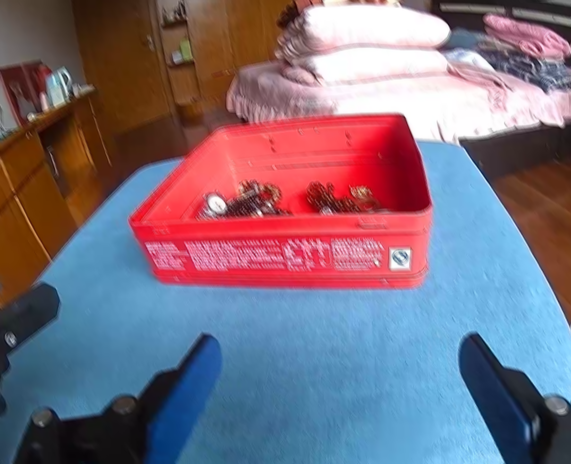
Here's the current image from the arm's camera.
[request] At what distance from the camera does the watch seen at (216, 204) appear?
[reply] 36.0 centimeters
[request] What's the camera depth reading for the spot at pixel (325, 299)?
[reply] 24.1 centimeters
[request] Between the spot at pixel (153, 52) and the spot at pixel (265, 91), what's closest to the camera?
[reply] The spot at pixel (265, 91)
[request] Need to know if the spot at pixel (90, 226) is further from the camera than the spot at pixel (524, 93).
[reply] No
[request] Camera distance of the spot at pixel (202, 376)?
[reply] 9.2 centimeters
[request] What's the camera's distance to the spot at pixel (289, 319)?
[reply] 23.1 centimeters
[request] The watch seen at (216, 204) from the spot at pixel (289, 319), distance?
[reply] 17.9 centimeters
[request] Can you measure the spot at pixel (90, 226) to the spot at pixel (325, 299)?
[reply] 38.4 centimeters
